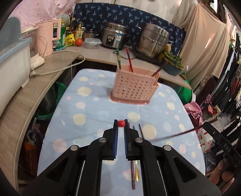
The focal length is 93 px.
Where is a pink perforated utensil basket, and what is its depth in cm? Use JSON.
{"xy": [134, 88], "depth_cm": 34.8}
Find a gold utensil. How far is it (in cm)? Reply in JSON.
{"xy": [136, 173], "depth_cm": 20.3}
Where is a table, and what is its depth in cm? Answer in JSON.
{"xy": [93, 105], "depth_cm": 34.6}
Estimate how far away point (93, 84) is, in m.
0.43
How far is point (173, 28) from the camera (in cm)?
78.9
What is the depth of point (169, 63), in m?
0.71
